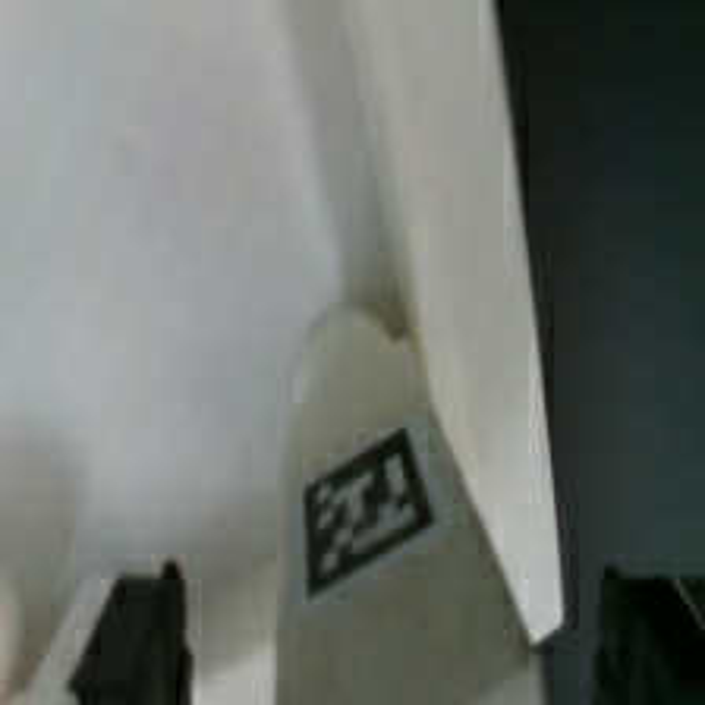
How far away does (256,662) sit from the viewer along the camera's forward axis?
0.438 feet

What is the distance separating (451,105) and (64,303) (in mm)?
103

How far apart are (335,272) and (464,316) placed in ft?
0.13

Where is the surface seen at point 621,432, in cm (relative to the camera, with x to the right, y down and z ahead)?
(8.6, 1.6, 16.3)

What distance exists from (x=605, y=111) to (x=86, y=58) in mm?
140

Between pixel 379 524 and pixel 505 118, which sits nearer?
pixel 379 524

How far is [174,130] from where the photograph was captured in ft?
0.42

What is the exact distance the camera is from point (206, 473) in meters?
0.14

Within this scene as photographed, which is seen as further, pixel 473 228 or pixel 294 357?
pixel 294 357

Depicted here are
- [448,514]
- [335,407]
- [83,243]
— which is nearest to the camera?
[448,514]

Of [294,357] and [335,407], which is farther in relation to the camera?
[294,357]

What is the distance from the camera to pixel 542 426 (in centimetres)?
12.6

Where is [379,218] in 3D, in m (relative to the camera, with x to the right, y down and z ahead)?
(0.006, -0.020, 0.139)

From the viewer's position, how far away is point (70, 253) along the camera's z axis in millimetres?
130

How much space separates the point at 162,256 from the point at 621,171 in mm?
132

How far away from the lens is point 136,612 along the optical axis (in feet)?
0.25

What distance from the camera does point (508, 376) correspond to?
0.12 m

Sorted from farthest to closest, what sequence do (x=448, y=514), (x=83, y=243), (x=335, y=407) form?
(x=83, y=243)
(x=335, y=407)
(x=448, y=514)

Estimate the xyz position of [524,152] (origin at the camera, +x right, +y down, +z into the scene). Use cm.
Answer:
(4.8, -3.1, 14.3)

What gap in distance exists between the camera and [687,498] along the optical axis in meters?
0.17

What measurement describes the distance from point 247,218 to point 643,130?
0.12 metres

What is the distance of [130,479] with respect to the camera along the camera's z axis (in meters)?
0.14

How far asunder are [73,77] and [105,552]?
0.245ft
